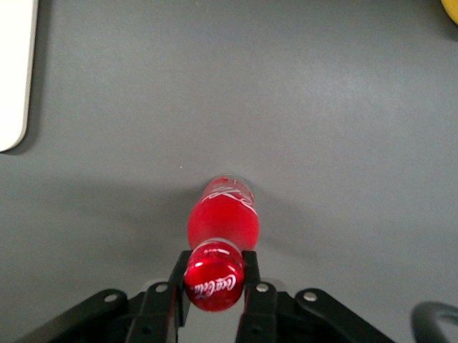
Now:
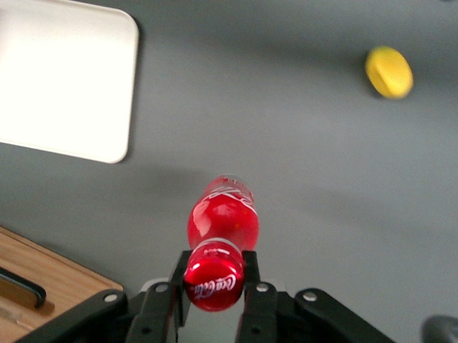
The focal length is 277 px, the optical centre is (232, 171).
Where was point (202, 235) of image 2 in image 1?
moved
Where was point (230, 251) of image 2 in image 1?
moved
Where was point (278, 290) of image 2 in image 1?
on the gripper
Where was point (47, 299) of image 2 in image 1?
out of view
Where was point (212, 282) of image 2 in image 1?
moved
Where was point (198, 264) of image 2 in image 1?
moved
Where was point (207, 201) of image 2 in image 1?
moved
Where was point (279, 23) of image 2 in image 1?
out of view
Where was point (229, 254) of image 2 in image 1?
moved
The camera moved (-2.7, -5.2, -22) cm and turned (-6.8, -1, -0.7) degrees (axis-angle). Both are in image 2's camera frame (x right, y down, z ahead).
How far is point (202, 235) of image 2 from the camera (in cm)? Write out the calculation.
In image 1: it moved, so can't triangulate
Estimated depth ≈ 16.9 cm
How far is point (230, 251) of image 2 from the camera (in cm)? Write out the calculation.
In image 1: it moved, so can't triangulate
Estimated depth ≈ 13.3 cm
